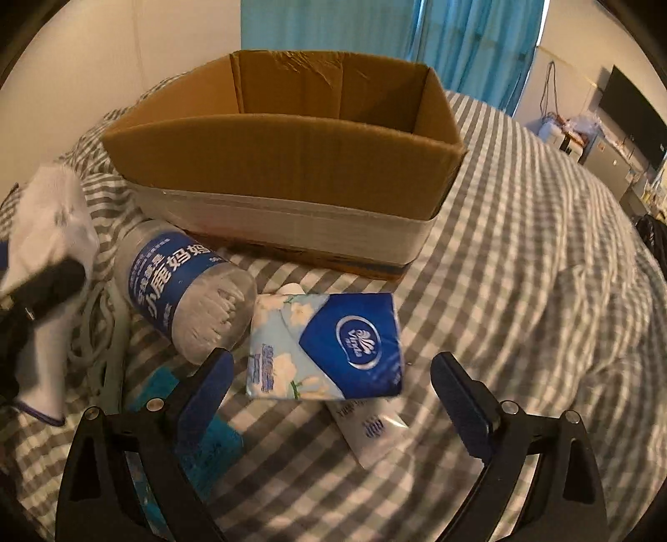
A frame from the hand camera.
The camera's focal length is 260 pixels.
more remote of the spot at pixel 416,456 and the spot at pixel 420,149: the spot at pixel 416,456
distance between the spot at pixel 218,338 and the spot at pixel 410,307: 12 centimetres
depth at the spot at pixel 152,121: 14 centimetres
farthest of the spot at pixel 389,213 and the spot at pixel 410,307: the spot at pixel 410,307
the spot at pixel 441,379 or the spot at pixel 218,338 farther away: the spot at pixel 218,338
point-to-point distance the spot at pixel 152,121–the spot at pixel 416,456: 30 centimetres
